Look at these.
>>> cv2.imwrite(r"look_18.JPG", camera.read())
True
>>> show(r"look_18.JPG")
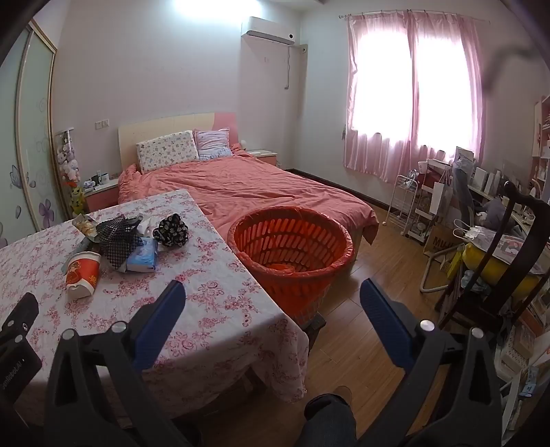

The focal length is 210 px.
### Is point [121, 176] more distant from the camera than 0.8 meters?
yes

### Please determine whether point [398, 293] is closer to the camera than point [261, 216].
no

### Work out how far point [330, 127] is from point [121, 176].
2.72 meters

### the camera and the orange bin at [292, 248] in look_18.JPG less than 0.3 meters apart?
no

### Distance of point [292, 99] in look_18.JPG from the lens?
2.98 meters

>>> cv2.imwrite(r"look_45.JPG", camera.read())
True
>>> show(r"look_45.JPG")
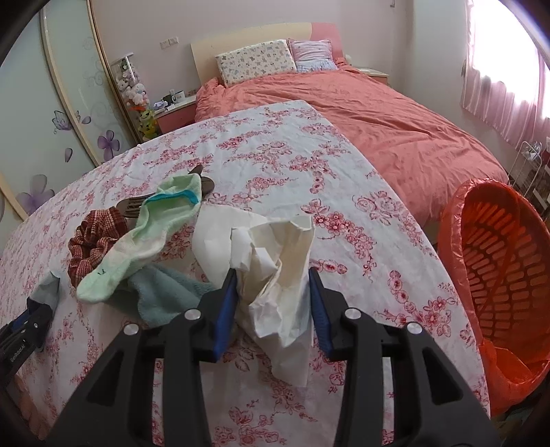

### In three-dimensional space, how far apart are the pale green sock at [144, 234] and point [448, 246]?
0.25 meters

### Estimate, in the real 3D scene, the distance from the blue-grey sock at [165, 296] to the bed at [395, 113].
1.19 meters

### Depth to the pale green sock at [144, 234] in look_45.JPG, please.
0.14 meters

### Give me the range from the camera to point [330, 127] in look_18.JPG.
2.74 meters

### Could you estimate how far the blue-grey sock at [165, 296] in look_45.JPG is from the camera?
0.11 meters

